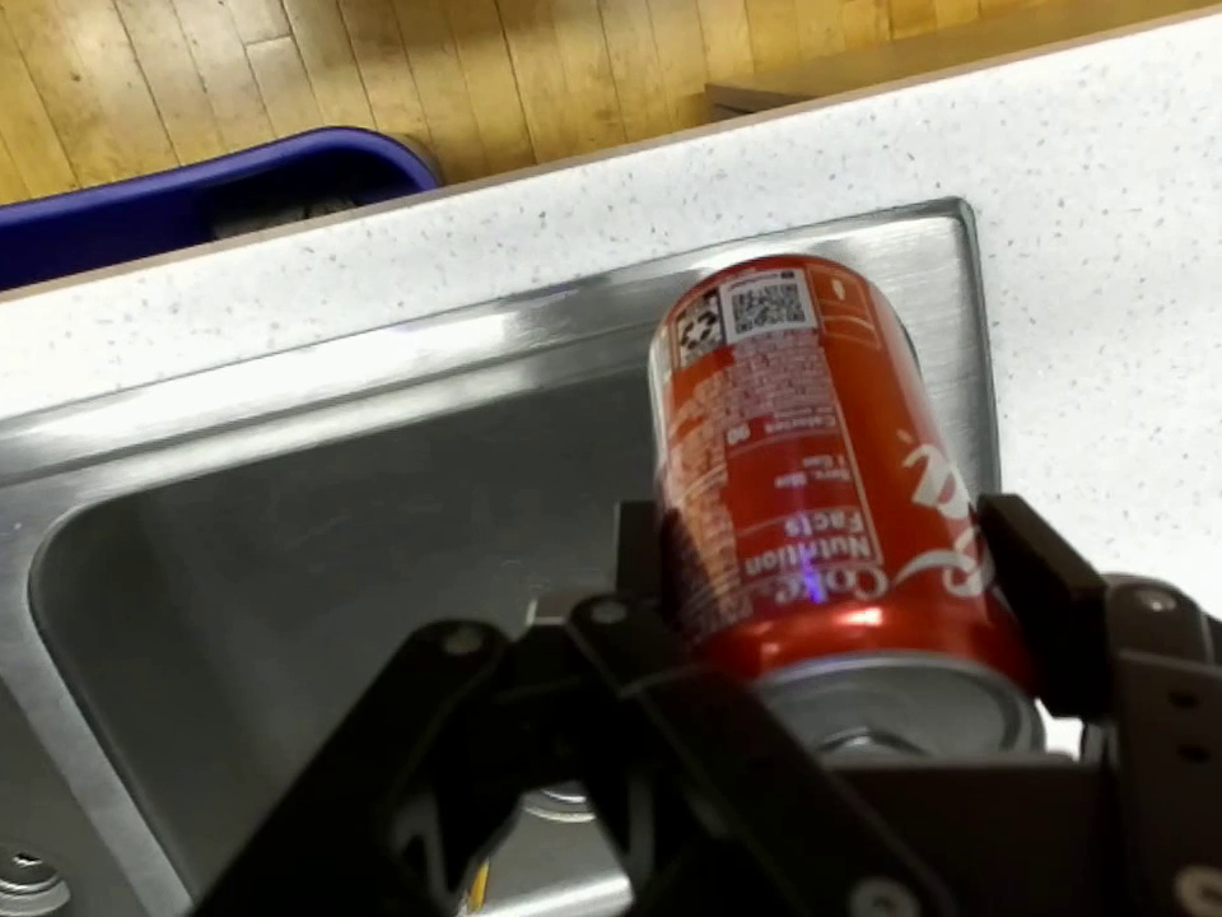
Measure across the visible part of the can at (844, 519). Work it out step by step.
Physical size ≈ 4.9 cm
Edges: (666, 585), (960, 478)
Size in pixels = √((960 − 666)² + (585 − 478)²) = 313 px
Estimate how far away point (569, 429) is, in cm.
48.5
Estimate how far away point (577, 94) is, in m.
1.217
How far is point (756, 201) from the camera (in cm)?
34.8
